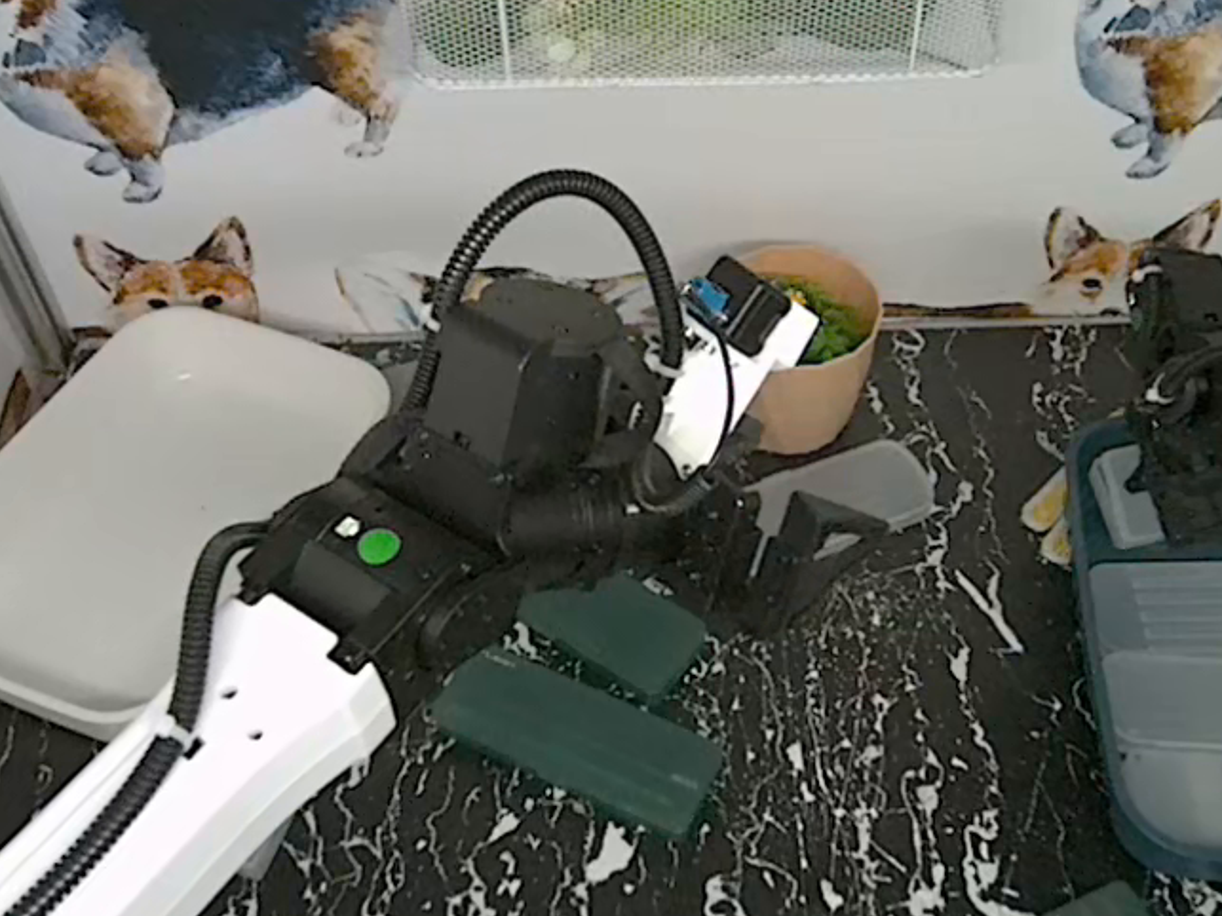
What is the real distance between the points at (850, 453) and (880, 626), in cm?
15.6
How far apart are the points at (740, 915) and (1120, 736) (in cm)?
27.9
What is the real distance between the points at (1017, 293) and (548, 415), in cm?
84.2
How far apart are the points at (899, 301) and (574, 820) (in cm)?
57.6
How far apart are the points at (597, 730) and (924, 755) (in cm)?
22.7
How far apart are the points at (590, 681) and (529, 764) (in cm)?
7.8
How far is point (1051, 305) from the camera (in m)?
1.275
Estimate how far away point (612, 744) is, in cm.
98.0
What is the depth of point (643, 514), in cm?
66.4
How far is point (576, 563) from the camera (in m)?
0.596
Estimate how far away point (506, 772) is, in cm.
97.5
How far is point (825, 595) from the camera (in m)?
0.639
